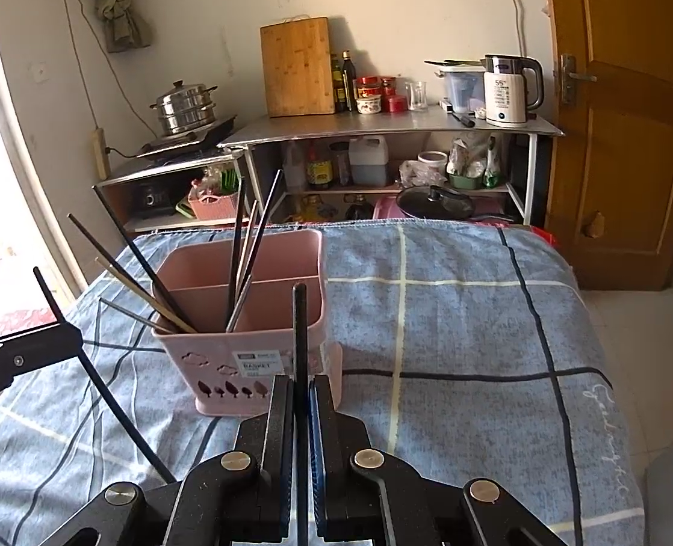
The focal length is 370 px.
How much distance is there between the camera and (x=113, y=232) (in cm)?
151.0

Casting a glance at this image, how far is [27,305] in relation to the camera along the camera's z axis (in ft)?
6.24

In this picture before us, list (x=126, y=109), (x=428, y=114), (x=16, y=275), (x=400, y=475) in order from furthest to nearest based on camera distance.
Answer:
(x=16, y=275) > (x=126, y=109) > (x=428, y=114) > (x=400, y=475)

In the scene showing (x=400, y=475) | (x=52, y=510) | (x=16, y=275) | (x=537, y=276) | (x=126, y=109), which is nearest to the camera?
(x=400, y=475)

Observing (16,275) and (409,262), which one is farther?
(16,275)

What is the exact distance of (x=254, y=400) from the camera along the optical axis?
326mm

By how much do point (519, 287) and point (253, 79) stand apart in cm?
155.2

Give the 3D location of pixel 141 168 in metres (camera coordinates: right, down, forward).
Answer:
(-0.804, -0.454, 1.355)

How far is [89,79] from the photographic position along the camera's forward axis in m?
1.22

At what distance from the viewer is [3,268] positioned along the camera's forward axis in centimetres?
257.8

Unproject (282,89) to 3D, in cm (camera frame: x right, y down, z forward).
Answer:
(-22.2, -81.4, 148.6)

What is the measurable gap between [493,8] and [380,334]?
60.97 inches

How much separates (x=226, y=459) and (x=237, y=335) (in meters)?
0.21

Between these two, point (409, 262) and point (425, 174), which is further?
point (425, 174)

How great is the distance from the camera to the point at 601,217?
123.8cm

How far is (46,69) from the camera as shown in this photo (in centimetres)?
99.2

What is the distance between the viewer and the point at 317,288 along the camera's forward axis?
30.0 centimetres

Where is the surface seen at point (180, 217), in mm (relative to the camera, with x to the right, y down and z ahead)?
(-672, -247, 1498)

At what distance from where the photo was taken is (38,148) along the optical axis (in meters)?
1.05

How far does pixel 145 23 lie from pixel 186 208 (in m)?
1.04

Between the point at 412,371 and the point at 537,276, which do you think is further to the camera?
the point at 537,276

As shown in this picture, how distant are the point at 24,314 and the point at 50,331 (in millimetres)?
2570

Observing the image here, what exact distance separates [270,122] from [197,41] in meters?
0.61
